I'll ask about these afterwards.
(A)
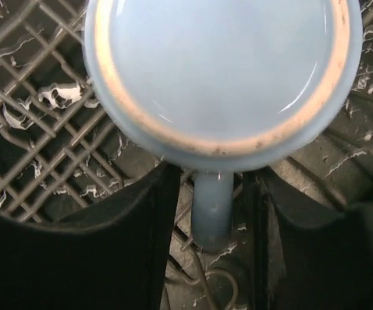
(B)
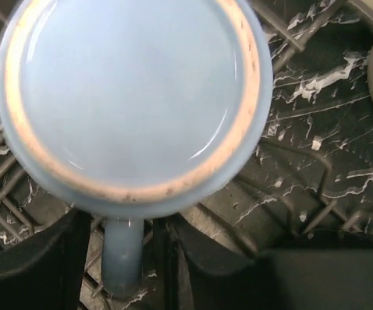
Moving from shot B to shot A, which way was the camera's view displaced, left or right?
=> left
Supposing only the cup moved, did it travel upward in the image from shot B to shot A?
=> yes
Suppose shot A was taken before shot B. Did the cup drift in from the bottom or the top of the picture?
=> the top
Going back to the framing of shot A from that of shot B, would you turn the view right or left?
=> left
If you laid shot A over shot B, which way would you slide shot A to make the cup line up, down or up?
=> down
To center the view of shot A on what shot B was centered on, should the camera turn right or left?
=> right
